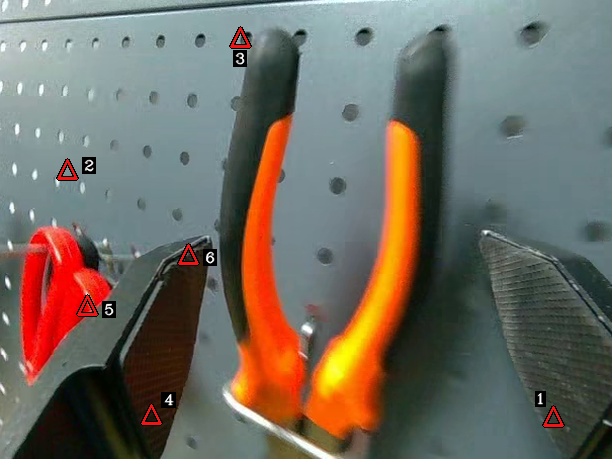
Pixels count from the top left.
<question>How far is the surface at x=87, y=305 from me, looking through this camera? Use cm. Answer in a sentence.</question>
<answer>The z-distance from the camera to the surface at x=87, y=305 is 16.6 cm.</answer>
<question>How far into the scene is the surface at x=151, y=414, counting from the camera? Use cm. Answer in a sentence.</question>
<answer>Seen from the camera, the surface at x=151, y=414 lies at a depth of 6.8 cm.</answer>
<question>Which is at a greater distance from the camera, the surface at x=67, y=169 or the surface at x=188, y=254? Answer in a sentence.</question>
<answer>Ranking the surface at x=67, y=169 and the surface at x=188, y=254 by depth, the farther comes out as the surface at x=67, y=169.</answer>
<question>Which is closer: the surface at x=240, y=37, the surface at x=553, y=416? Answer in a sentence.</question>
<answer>The surface at x=240, y=37 and the surface at x=553, y=416 differ in depth, and the closer of them is the surface at x=553, y=416.</answer>
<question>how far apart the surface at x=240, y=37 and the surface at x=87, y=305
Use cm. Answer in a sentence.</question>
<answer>In the real scene, the surface at x=240, y=37 and the surface at x=87, y=305 are separated by 12.7 cm, point to point.</answer>
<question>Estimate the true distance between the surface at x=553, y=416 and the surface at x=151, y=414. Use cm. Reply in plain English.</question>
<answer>Straight-line distance, the surface at x=553, y=416 to the surface at x=151, y=414: 7.3 cm.</answer>
